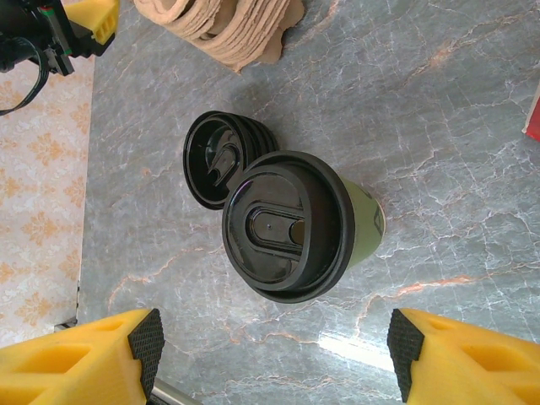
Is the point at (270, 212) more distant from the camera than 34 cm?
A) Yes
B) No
B) No

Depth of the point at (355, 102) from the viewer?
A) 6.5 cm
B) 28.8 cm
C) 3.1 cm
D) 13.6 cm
B) 28.8 cm

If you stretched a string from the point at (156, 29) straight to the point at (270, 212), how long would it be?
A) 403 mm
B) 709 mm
A) 403 mm

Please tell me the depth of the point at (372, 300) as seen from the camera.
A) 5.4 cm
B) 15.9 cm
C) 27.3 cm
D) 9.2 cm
C) 27.3 cm

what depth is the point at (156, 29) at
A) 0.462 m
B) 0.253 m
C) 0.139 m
A) 0.462 m

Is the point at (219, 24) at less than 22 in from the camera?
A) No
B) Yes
B) Yes

